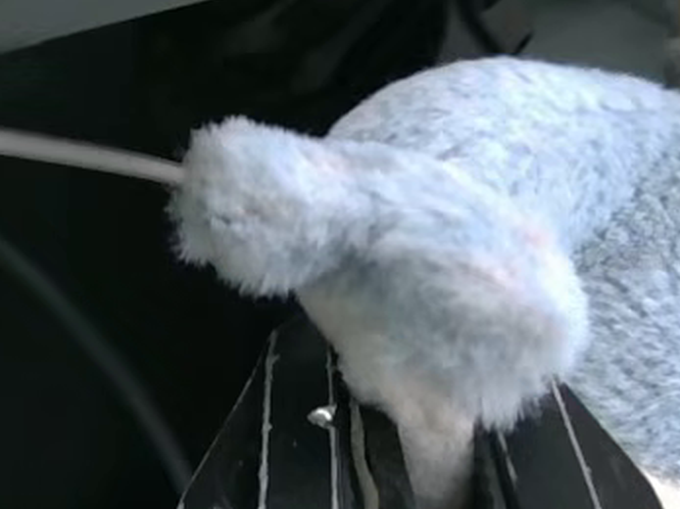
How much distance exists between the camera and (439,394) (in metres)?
0.067

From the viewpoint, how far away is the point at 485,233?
0.067 m

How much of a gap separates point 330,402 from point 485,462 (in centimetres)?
1.4

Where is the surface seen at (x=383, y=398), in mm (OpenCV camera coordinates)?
(4, 13, 68)

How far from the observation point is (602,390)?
0.275 ft

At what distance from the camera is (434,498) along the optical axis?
69 millimetres

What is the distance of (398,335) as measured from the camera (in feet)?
0.216

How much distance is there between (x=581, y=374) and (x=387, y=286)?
31 millimetres

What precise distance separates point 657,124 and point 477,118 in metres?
0.027

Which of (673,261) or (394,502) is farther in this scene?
(673,261)

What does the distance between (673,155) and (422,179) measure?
41 mm

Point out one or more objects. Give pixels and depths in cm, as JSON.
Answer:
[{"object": "plush charm", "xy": [612, 278], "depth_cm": 8.6}]

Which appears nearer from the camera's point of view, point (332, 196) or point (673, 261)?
point (332, 196)

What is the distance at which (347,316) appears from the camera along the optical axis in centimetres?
6.7

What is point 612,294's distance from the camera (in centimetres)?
8.6

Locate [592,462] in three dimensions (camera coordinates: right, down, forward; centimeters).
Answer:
(2.1, 1.8, 6.6)

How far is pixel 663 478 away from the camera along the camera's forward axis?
8.2cm
